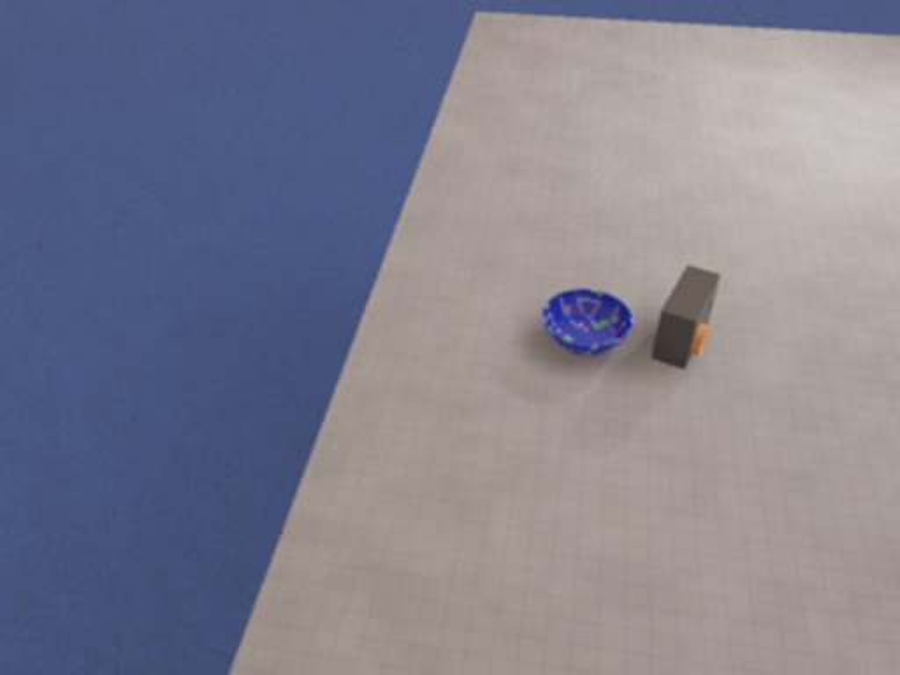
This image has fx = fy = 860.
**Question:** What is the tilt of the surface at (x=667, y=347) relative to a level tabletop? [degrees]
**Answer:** 90

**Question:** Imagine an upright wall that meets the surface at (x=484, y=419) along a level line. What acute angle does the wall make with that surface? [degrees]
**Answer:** 90

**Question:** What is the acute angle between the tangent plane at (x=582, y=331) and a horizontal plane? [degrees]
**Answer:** 0

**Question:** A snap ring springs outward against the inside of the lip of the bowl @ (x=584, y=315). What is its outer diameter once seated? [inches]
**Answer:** 3.1

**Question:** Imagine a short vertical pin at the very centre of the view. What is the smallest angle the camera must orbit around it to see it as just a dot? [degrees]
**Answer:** 49

